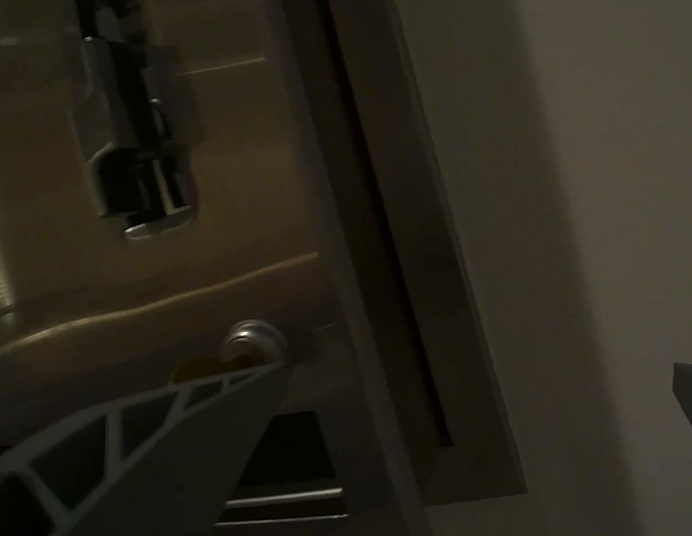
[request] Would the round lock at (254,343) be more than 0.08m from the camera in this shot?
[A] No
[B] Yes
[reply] B
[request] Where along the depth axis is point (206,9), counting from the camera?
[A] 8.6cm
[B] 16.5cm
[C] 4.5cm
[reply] B
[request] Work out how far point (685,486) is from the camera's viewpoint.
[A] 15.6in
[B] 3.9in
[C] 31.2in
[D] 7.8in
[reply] D
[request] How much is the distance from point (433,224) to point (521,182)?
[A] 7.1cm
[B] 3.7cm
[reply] B
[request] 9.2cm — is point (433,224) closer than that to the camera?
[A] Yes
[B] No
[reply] B
